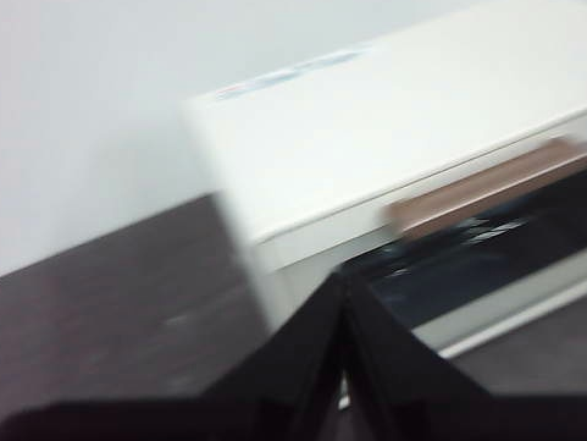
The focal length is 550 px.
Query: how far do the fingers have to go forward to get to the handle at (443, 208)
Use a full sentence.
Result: The axial distance from the jaws to the handle at (443, 208) is 18.9 cm.
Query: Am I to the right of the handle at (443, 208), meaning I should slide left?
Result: No.
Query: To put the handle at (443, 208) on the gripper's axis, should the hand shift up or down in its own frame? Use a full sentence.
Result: For pointing at the handle at (443, 208), the required vertical shift in the tool frame is down.
